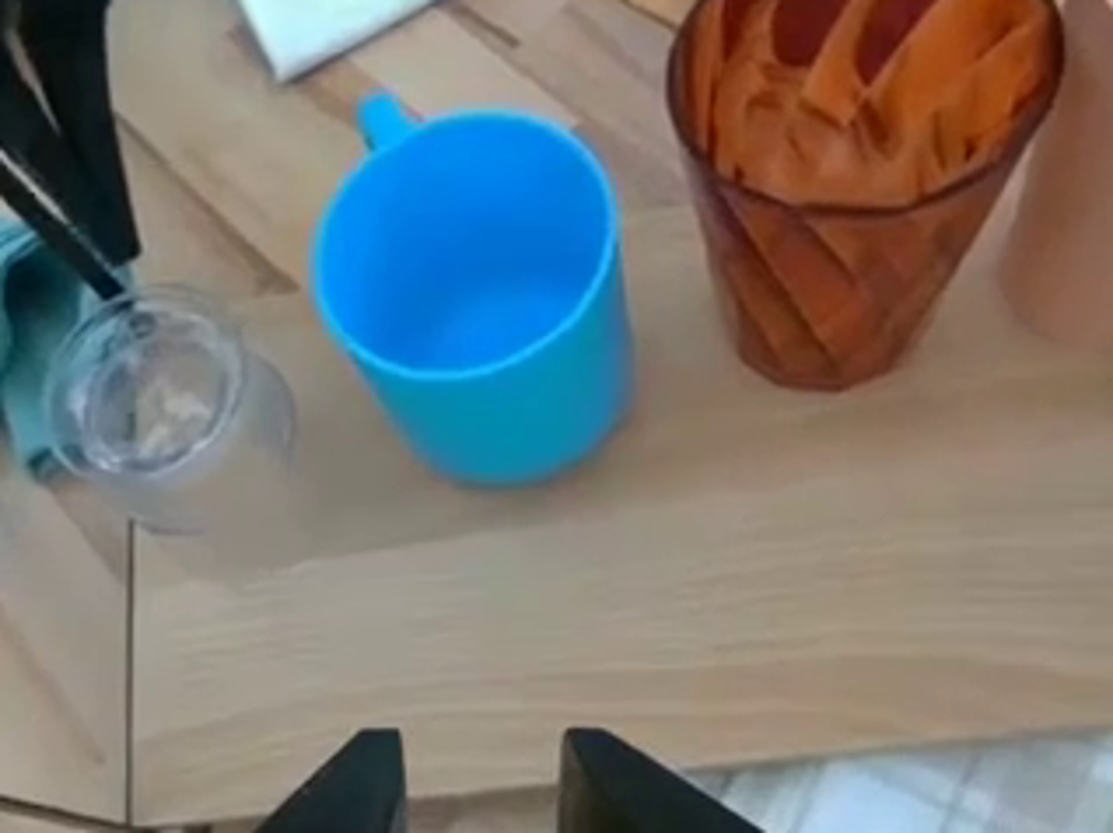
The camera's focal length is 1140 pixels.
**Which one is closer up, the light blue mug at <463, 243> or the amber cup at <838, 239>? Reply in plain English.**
Comparing how far the light blue mug at <463, 243> and the amber cup at <838, 239> are from the camera, the nearer is the amber cup.

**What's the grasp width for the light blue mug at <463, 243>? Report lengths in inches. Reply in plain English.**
In reality, the light blue mug at <463, 243> is 3.4 in wide.

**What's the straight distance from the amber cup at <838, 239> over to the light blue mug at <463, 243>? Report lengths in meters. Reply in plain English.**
The real-world distance between the amber cup at <838, 239> and the light blue mug at <463, 243> is approximately 0.132 m.

